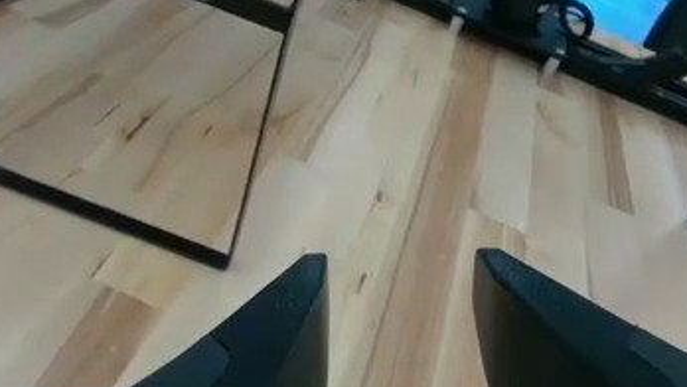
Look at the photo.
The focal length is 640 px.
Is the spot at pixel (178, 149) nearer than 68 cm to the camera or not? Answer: Yes.
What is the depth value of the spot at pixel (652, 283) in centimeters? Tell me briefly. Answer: It's 44.8 cm away.
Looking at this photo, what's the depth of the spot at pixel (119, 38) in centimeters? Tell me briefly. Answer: It's 46.3 cm away.
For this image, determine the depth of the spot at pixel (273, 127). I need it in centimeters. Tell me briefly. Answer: Approximately 44.3 cm.
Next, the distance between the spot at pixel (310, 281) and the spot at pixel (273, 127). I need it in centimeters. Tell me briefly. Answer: The distance is about 35.9 cm.
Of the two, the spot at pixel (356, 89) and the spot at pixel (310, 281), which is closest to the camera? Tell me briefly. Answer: Closer: the spot at pixel (310, 281)
